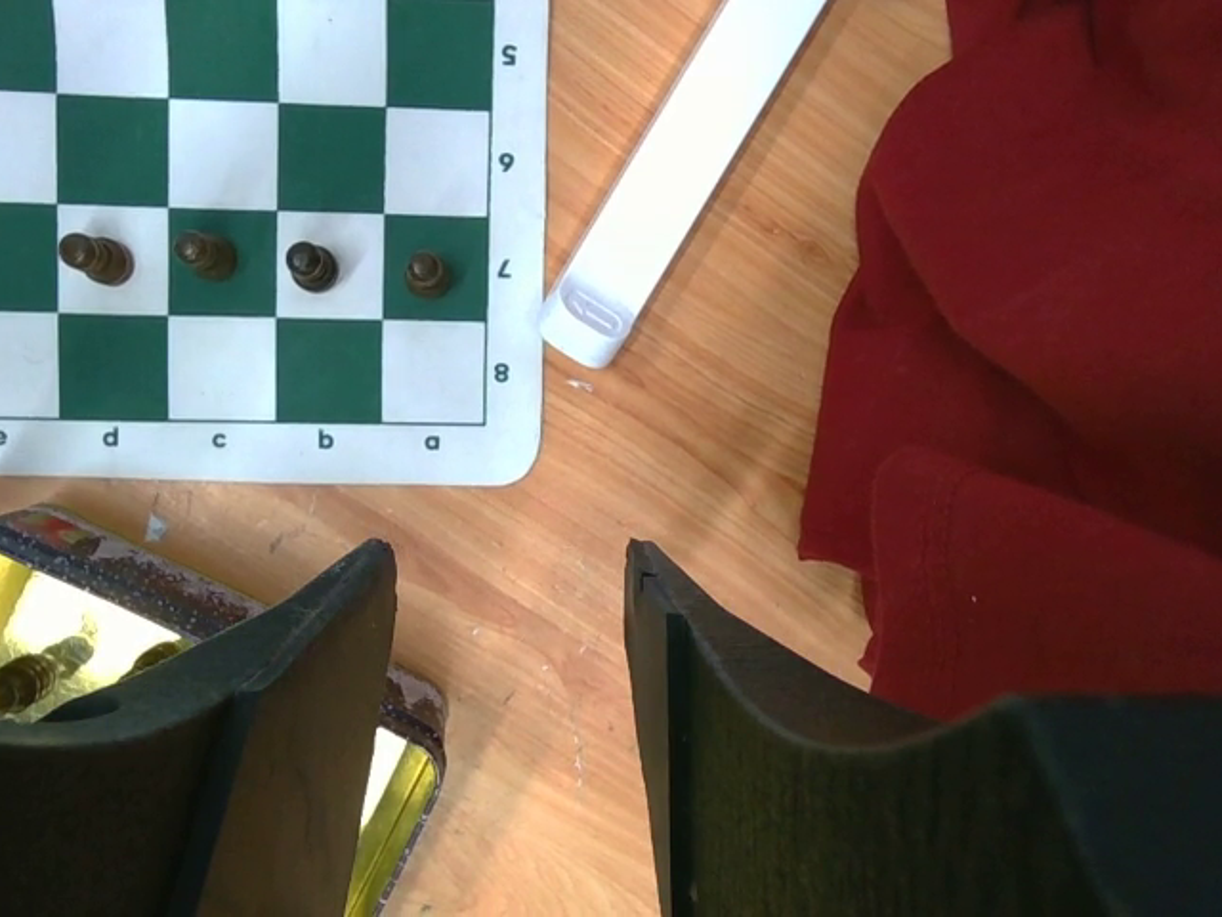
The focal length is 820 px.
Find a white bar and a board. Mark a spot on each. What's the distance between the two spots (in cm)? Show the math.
White bar: at (600, 310), depth ≈ 27.5 cm
Board: at (264, 123), depth ≈ 28.2 cm
Difference across the image ≈ 13.3 cm
Depth difference = 28.2 - 27.5 = 0.7 cm
Straight-line distance = √(difference across the image² + depth difference²) = √(13.3² + 0.7²) = 13.3 cm
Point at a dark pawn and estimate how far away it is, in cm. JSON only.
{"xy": [201, 249], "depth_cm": 26.1}
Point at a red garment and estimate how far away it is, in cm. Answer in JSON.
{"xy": [1033, 554], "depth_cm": 15.4}
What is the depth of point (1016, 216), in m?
0.236
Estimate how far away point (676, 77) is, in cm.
29.1
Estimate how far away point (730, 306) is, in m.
0.303
